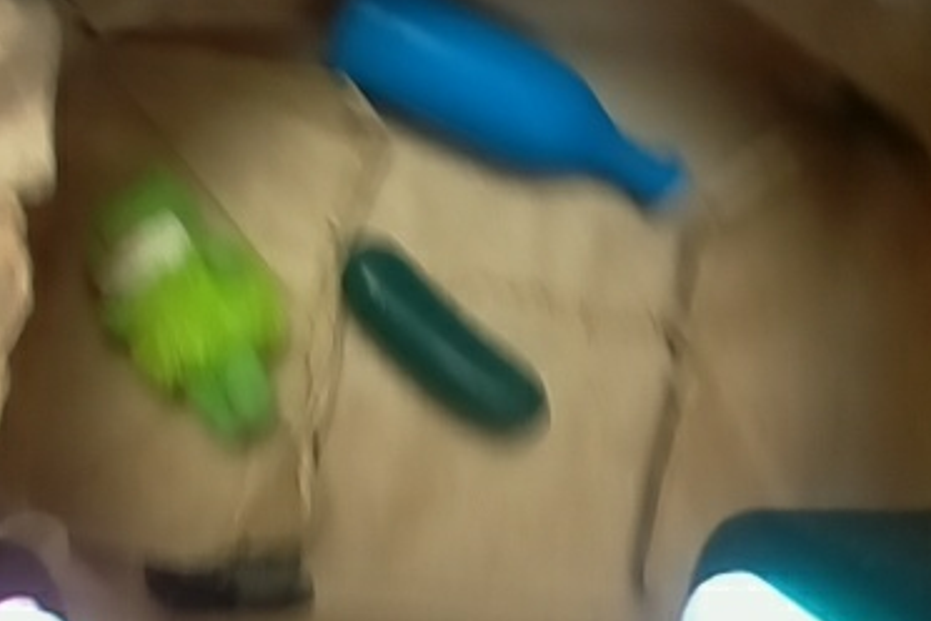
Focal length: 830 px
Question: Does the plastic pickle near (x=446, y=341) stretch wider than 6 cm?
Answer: No.

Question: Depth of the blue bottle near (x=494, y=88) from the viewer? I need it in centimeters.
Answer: It's 23.5 cm away.

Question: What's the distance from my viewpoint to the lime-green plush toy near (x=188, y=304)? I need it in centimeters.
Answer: I'd estimate 22.2 cm.

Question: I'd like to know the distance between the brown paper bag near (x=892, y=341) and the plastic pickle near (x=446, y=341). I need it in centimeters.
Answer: Approximately 13.7 cm.

